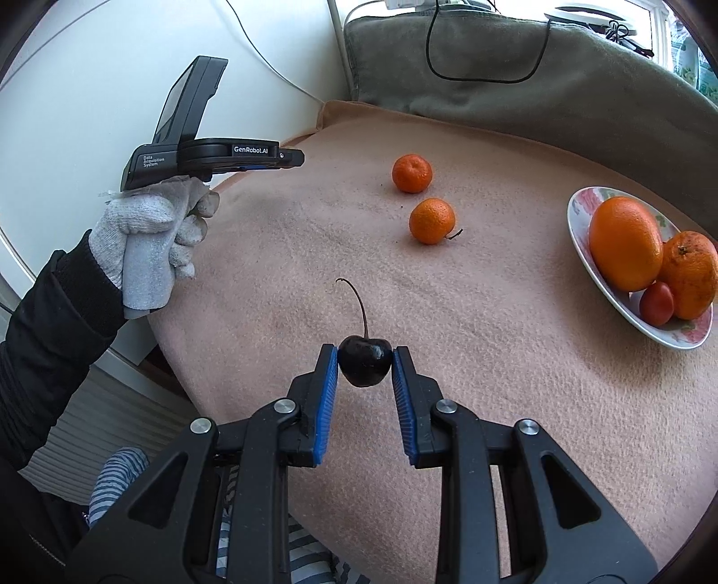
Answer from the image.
the dark cherry at (365, 366) or the surface at (279, 312) in front: the dark cherry at (365, 366)
range to the surface at (135, 320): 0.333 meters
camera-to-surface at (456, 378) distance: 0.143 meters
front-most of the surface at (277, 382), the surface at (536, 104): the surface at (277, 382)
depth at the surface at (518, 274): 0.181 meters
the surface at (484, 324) camera depth: 0.159 meters
the dark cherry at (365, 366) to the surface at (135, 320) dist: 0.425 meters
distance the surface at (279, 312) to the surface at (277, 382): 0.055 meters
